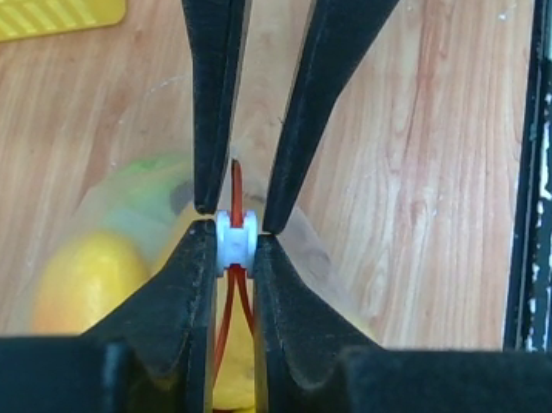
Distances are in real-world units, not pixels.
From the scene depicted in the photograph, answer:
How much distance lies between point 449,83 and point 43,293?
0.278 m

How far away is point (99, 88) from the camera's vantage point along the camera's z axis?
15.99 inches

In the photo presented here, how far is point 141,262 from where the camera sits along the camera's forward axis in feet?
0.811

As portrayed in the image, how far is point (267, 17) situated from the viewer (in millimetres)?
408

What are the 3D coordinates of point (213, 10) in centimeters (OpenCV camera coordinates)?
(-1.2, -3.7, 11.1)

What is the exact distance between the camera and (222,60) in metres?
0.117

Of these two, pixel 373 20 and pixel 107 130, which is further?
pixel 107 130

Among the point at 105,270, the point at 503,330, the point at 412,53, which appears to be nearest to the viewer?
the point at 105,270

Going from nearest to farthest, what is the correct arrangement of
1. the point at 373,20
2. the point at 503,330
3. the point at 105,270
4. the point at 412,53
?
1. the point at 373,20
2. the point at 105,270
3. the point at 503,330
4. the point at 412,53

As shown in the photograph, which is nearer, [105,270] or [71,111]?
[105,270]

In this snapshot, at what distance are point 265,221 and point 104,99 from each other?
0.297 metres

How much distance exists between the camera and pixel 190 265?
11.5 cm

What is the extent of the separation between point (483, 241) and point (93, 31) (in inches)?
11.64

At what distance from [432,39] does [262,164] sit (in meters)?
0.139

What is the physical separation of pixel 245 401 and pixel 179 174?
12.0 centimetres

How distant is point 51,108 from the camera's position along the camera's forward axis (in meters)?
0.406

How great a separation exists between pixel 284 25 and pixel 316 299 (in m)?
0.336

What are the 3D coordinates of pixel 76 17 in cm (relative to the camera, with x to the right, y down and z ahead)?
(-13.3, -12.6, 38.5)

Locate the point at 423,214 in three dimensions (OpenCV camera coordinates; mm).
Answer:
(89, 5, 375)

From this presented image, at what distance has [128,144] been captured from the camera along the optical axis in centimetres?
39.7

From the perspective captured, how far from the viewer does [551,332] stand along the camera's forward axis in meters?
0.359

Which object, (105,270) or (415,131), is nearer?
(105,270)

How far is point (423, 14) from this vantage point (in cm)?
40.0
